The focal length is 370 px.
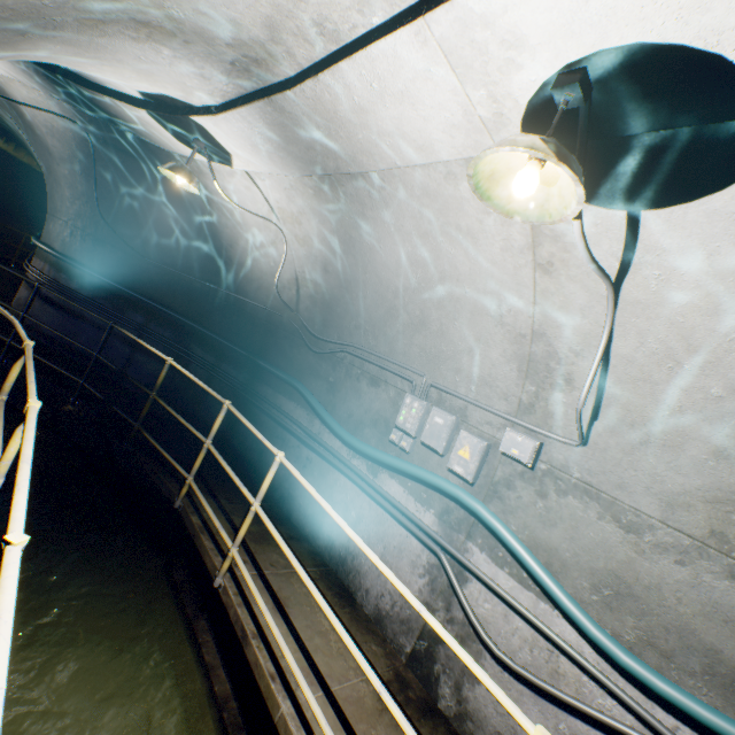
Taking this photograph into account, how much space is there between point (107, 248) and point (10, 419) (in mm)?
3294

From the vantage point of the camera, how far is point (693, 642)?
225 centimetres

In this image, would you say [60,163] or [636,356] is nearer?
[636,356]

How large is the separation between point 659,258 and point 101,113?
6431 mm

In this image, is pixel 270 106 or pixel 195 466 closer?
pixel 270 106

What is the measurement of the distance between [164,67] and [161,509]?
465cm

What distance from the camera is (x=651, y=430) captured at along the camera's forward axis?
8.16 ft

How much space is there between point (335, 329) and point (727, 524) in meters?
4.21

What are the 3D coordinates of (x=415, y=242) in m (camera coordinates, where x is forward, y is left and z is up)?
(3.53, -0.46, 1.20)

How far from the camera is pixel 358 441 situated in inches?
175

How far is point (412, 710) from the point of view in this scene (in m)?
2.94

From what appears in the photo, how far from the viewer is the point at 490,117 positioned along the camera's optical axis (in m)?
1.91

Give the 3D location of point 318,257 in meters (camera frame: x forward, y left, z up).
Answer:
(4.91, 0.65, 1.47)

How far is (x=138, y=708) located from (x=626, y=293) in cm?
480

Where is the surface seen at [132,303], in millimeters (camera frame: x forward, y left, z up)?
(6871, 4391, 1192)

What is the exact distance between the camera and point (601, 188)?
2.05 m

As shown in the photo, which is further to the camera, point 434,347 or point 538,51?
point 434,347

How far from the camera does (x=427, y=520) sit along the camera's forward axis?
3.70 meters

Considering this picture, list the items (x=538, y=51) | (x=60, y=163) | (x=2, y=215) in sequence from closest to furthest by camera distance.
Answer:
(x=538, y=51)
(x=60, y=163)
(x=2, y=215)

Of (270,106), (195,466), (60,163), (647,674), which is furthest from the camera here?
(60,163)

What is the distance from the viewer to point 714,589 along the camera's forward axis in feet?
7.35

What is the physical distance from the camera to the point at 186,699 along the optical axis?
308 centimetres

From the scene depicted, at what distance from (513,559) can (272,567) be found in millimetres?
2378
